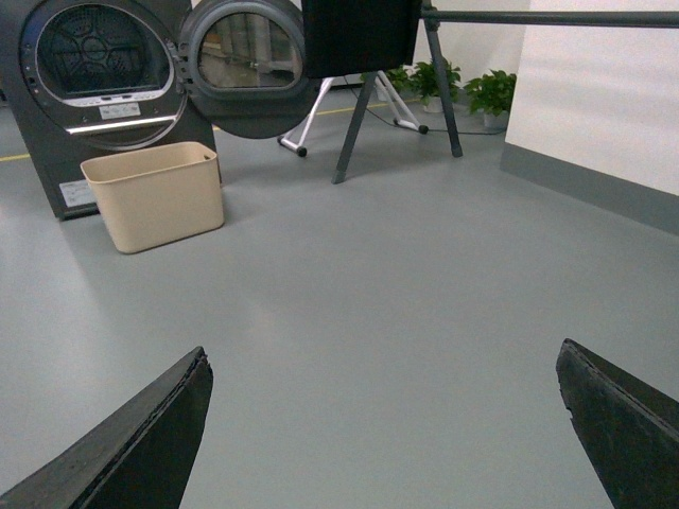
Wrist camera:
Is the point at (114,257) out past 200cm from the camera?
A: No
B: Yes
A
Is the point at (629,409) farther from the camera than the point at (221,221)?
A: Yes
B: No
B
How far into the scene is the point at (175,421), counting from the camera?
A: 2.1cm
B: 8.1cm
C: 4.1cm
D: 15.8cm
B
